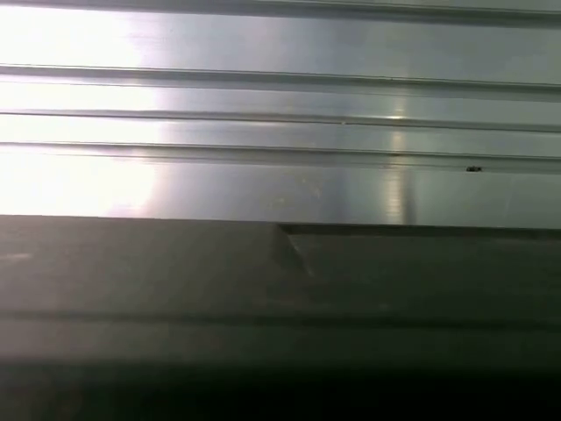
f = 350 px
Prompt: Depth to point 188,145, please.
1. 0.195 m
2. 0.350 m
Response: 1

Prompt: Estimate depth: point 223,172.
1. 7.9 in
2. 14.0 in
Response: 1

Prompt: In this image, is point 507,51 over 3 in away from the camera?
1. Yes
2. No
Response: 1

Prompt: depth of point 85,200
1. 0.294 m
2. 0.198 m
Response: 2

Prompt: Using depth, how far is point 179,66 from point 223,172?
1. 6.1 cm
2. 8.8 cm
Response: 1

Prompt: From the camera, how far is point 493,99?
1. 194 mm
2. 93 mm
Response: 1

